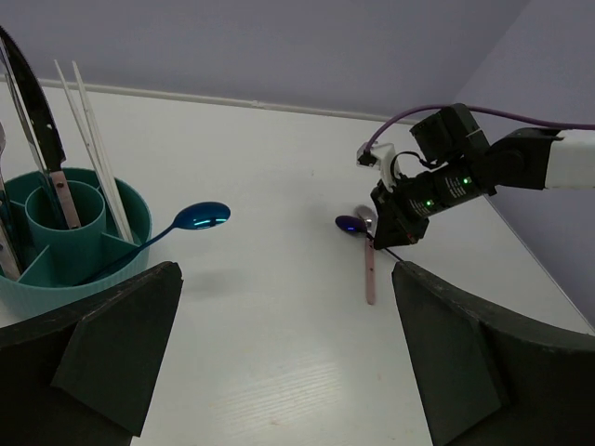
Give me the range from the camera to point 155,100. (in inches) 25.5 in
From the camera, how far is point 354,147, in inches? 31.1 in
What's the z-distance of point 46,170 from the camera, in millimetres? 326 mm
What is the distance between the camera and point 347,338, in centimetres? 48.3 cm
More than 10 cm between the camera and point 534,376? No
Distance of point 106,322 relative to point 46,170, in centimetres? 30.3 cm
